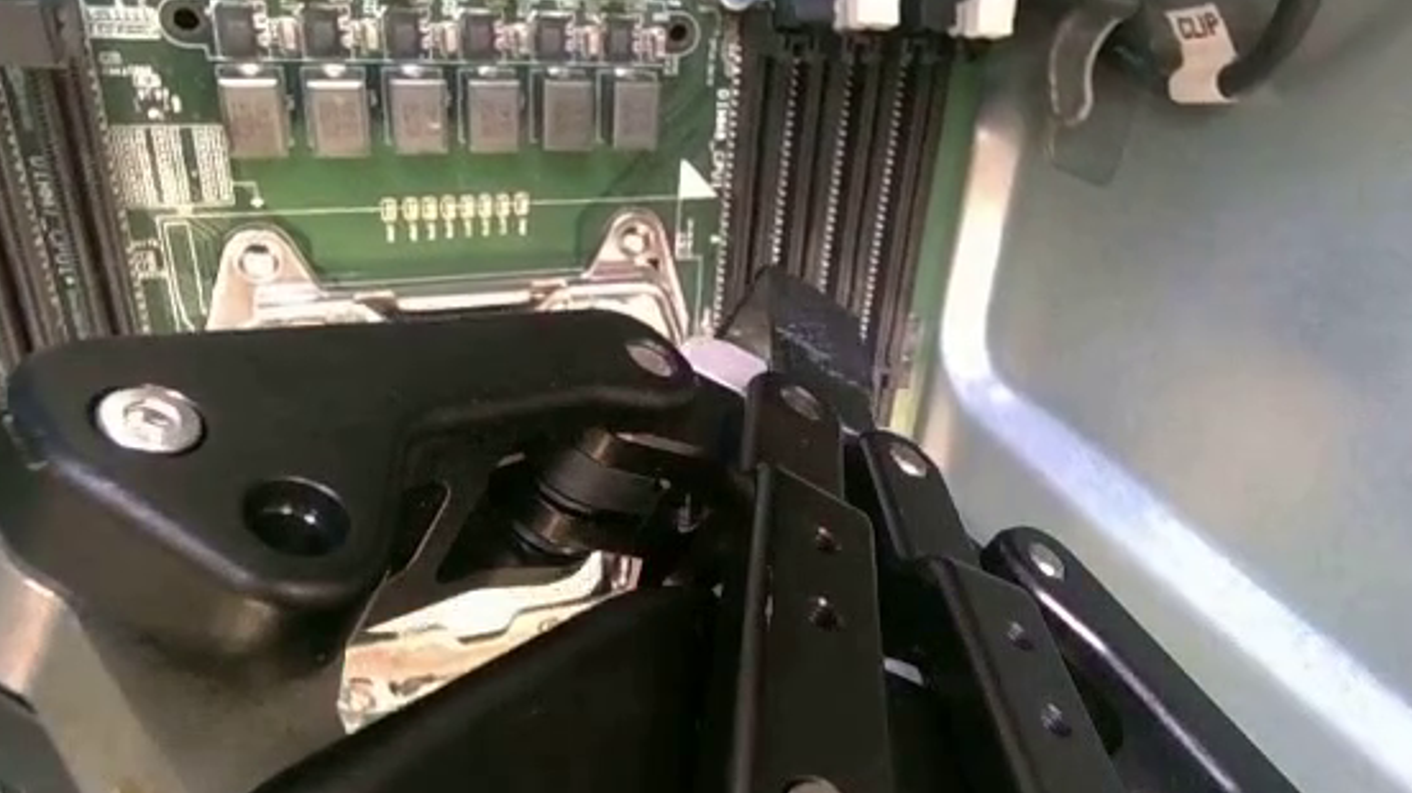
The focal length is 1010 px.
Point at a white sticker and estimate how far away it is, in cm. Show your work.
Position in the image: (1200, 26)
Edge pixels: (1199, 7), (1205, 104)
Apparent span = sqrt((1205 - 1199)^2 + (104 - 7)^2) = 97 px
Physical span: about 1.3 cm
Depth = focal length * physical span / apparent span = 1010 * 1.3 / 97 = 13.5 cm
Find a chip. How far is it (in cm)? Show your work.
Position in the image: (489, 93)
Edge pixels: (493, 75), (493, 152)
Apparent span = 152 - 75 = 77 px
Physical span: about 1.0 cm
Depth = focal length * physical span / apparent span = 1010 * 1.0 / 77 = 13.1 cm
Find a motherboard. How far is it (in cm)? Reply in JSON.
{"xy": [507, 39], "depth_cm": 14.2}
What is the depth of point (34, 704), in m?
0.07
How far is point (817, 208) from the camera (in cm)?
17.4
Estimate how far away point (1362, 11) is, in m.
0.12
